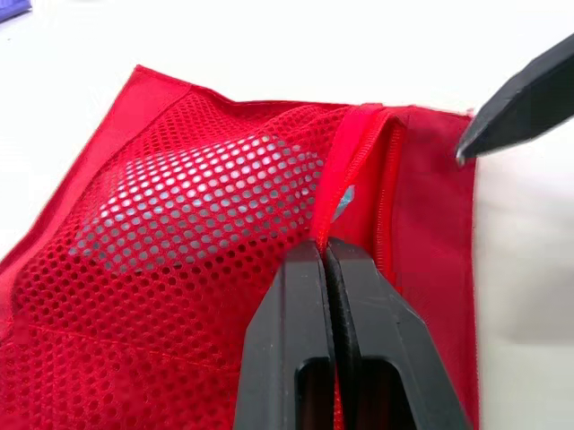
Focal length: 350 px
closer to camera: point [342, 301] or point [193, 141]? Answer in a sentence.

It looks like point [342, 301] is nearer.

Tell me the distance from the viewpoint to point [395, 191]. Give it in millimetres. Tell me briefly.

Roughly 131 millimetres from the viewpoint.

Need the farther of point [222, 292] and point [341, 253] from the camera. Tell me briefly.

Point [222, 292], by depth.

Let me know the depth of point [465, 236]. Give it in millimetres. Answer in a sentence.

The camera is 127 millimetres from point [465, 236].

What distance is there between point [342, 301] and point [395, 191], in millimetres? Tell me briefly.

Approximately 75 millimetres.

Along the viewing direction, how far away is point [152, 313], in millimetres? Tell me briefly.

About 106 millimetres from the camera.

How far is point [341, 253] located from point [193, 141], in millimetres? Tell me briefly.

Straight line: 107 millimetres.

